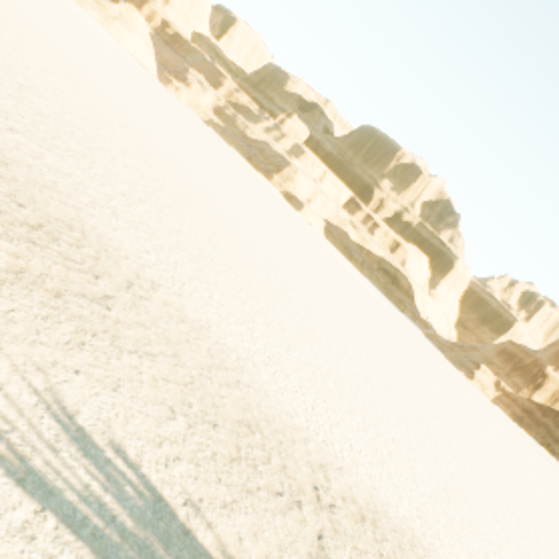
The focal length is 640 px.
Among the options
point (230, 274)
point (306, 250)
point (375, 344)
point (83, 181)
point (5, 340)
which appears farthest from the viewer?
point (306, 250)

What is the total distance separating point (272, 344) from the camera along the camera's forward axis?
12.3 meters

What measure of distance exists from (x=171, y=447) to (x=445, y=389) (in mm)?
37059

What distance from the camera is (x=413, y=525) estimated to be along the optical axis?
9141mm

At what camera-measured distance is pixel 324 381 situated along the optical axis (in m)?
13.2

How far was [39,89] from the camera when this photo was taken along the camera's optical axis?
16.4m

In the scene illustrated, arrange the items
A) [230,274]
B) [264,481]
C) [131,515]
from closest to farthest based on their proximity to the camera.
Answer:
[131,515]
[264,481]
[230,274]

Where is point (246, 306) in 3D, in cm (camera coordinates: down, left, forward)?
(65, 68, 1351)

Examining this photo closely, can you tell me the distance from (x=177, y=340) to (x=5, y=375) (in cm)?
368

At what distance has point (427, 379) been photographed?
117 feet

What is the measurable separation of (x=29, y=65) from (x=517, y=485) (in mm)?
22822

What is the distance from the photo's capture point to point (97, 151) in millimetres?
15398

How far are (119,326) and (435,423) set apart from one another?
55.1ft

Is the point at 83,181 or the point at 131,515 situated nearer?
the point at 131,515

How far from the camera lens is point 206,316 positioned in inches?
407

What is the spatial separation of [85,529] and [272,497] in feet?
9.19

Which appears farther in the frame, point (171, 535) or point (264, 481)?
point (264, 481)

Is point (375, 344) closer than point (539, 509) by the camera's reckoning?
No

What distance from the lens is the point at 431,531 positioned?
31.5ft

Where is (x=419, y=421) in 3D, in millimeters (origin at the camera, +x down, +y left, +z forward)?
(4358, -4258, 19023)

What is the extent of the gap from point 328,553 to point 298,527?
0.41m

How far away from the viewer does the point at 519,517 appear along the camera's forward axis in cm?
1834

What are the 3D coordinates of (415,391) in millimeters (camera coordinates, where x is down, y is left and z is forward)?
(4559, -5452, 25317)
